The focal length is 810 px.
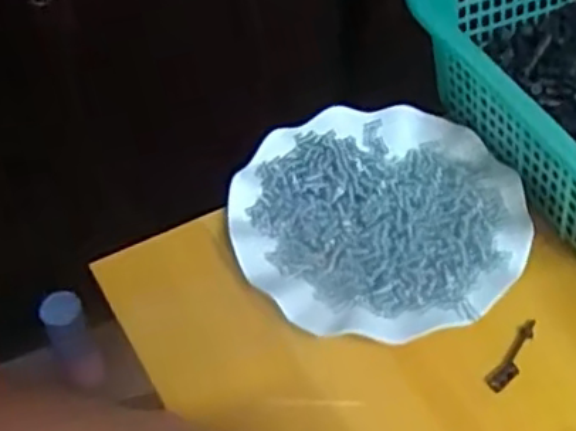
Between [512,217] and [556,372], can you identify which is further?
[512,217]

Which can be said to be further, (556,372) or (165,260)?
(165,260)

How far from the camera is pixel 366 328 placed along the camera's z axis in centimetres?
45.3

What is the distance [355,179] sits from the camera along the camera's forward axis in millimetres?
517

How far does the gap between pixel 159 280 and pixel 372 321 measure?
13.2 cm

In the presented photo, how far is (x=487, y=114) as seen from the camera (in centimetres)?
52.2

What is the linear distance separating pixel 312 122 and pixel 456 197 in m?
0.112

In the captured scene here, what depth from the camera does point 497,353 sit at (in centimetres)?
45.4

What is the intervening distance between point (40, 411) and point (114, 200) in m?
0.622

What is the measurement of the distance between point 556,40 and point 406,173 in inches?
6.04

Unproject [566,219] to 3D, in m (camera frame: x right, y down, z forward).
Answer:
(0.172, 0.002, 0.486)

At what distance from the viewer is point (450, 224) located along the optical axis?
1.644 ft

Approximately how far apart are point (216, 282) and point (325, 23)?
44.6cm

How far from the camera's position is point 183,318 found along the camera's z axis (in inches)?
18.92

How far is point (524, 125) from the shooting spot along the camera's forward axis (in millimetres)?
474

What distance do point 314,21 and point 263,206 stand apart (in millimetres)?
396

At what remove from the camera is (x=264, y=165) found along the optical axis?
53.2 cm

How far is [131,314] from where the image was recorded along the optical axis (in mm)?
486

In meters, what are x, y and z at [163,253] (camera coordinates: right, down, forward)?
(-0.075, 0.023, 0.510)

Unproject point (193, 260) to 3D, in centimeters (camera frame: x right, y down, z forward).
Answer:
(-5.6, 2.7, 50.2)
